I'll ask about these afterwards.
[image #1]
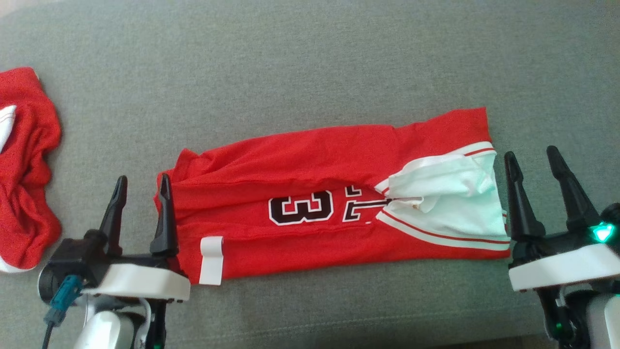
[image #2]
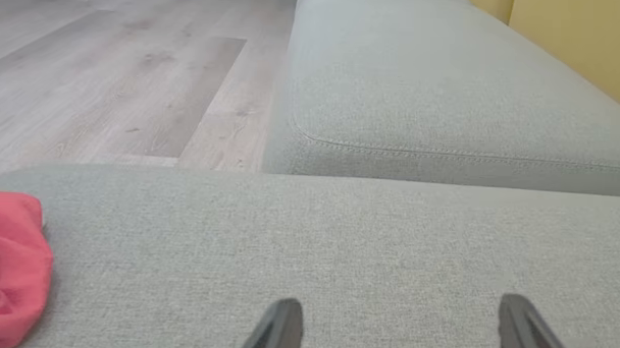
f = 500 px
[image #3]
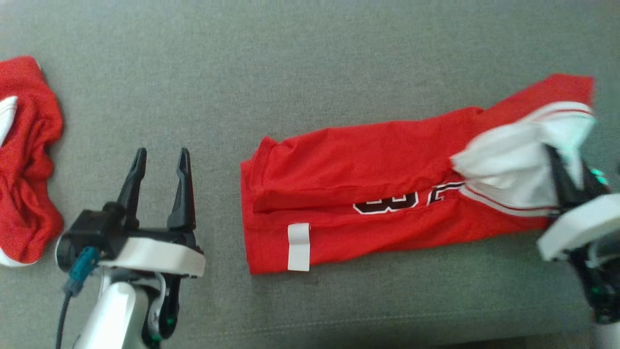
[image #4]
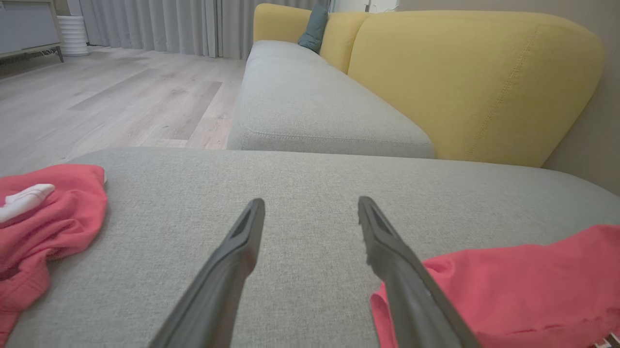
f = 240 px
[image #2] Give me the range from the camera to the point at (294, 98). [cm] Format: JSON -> {"value_cm": 70.6}
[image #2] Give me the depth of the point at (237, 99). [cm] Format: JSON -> {"value_cm": 170.3}
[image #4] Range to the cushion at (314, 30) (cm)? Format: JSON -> {"value_cm": 211.0}
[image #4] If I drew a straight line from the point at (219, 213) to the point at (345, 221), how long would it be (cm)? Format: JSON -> {"value_cm": 13.5}
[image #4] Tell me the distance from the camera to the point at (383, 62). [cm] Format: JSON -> {"value_cm": 105.2}
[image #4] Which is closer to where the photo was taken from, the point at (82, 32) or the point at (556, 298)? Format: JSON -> {"value": "point at (556, 298)"}
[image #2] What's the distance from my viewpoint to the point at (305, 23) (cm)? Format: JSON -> {"value_cm": 113.6}
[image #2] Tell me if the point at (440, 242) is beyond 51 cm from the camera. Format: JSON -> {"value": false}
